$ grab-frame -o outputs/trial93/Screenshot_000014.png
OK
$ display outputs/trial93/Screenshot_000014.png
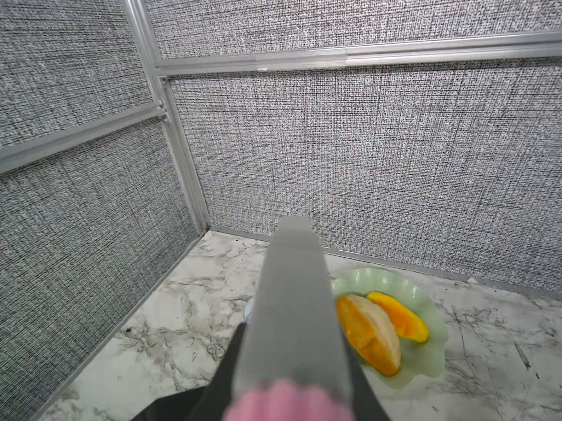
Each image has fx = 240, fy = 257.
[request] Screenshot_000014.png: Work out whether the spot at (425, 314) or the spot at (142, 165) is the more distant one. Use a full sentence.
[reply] For the spot at (425, 314) versus the spot at (142, 165), the deeper object is the spot at (142, 165).
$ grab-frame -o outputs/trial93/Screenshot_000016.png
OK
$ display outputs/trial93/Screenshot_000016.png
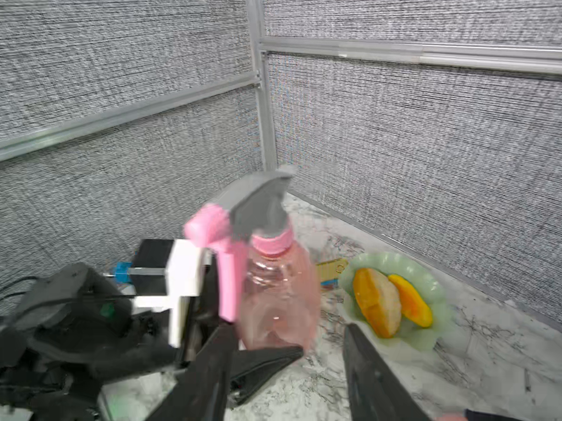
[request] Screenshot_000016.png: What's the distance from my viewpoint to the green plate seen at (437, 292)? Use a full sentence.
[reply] Along the camera's viewing axis, the green plate seen at (437, 292) is 52.2 cm out.
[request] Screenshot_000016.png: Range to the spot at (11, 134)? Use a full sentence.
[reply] The camera sees the spot at (11, 134) at a depth of 46.7 cm.
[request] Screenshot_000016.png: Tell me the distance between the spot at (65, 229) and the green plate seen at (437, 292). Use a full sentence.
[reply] In the real scene, the spot at (65, 229) and the green plate seen at (437, 292) are separated by 87.3 cm, point to point.
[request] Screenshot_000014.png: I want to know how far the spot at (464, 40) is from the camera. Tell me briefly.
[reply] The depth of the spot at (464, 40) is 34.9 cm.
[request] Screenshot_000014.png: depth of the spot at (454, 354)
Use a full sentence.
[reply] Along the camera's viewing axis, the spot at (454, 354) is 44.9 cm out.
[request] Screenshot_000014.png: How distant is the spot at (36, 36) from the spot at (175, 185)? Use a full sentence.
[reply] Measured in 3D, the distance from the spot at (175, 185) to the spot at (36, 36) is 40.0 cm.
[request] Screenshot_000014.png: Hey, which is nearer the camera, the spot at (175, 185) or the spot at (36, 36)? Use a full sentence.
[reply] Checking the spot at (175, 185) against the spot at (36, 36), the one with less depth is the spot at (36, 36).
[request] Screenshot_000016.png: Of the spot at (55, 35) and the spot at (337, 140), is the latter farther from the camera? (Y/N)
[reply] Y
